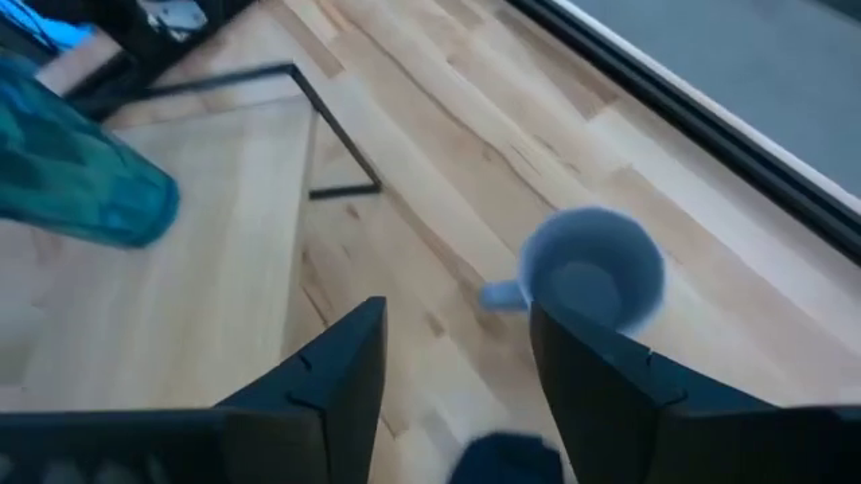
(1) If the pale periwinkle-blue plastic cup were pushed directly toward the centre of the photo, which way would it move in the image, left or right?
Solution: left
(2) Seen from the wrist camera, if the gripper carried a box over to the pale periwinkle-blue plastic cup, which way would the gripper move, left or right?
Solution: right
